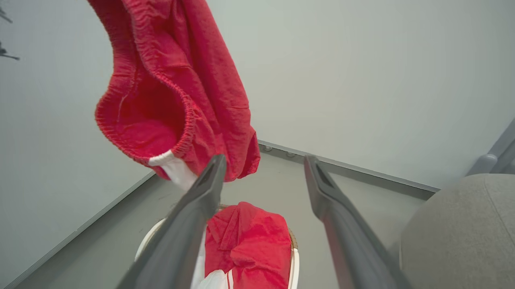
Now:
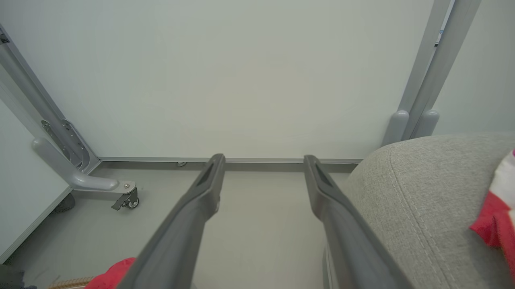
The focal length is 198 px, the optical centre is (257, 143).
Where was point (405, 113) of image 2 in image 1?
[494, 157]
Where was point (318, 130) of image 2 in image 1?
[406, 152]
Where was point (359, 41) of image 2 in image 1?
[470, 88]
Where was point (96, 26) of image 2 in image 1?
[257, 33]
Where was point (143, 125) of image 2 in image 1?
[256, 112]
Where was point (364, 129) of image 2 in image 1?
[450, 162]
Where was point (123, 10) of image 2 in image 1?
[283, 27]
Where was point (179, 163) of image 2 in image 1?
[267, 148]
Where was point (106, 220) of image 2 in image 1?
hidden
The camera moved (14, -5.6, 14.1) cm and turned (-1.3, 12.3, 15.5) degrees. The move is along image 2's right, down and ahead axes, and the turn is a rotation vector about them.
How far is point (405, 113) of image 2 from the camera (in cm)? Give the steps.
Match in image 1: (494, 157)
Lens distortion: too large to triangulate
Depth ~ 45.2 cm
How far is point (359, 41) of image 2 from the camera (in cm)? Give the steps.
Match in image 1: (470, 88)
Lens distortion: too large to triangulate
Depth ~ 38.2 cm
